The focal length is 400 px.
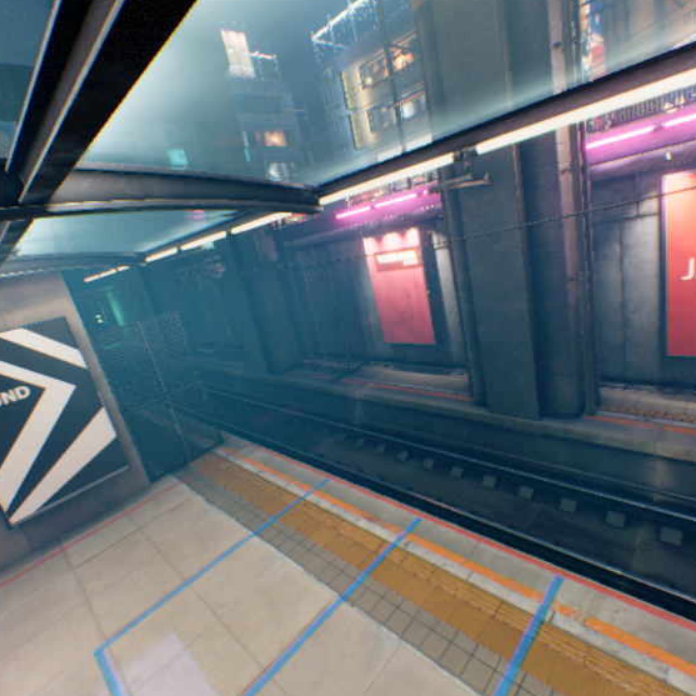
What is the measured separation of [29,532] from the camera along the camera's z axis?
1061 cm

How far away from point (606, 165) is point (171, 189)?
10.6 meters

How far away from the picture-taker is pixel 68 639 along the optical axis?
7.62 meters

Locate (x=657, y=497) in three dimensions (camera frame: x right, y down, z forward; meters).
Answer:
(7.21, 3.48, 8.96)

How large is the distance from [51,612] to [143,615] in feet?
7.45

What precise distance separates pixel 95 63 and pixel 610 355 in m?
13.4

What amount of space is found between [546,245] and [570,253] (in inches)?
30.7

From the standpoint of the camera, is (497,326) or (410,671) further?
(497,326)

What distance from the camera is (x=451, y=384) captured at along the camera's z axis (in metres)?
14.6

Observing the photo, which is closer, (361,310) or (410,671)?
(410,671)

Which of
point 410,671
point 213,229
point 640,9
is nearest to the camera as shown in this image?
point 410,671

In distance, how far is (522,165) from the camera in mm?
9370

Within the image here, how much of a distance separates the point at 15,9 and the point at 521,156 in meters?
15.9

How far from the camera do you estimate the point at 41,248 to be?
10.6m

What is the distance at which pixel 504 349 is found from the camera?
1092 cm

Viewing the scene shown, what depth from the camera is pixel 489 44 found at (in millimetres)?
8691

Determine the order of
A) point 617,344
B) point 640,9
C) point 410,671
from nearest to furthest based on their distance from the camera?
1. point 410,671
2. point 617,344
3. point 640,9

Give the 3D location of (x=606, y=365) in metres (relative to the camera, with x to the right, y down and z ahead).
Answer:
(7.80, 0.53, 11.70)

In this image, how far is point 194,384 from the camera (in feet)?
44.1

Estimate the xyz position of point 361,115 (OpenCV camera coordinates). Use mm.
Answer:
(1139, -17791, 30770)

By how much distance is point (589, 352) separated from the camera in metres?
10.1

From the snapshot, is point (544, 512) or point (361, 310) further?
point (361, 310)

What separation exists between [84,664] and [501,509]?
892 centimetres
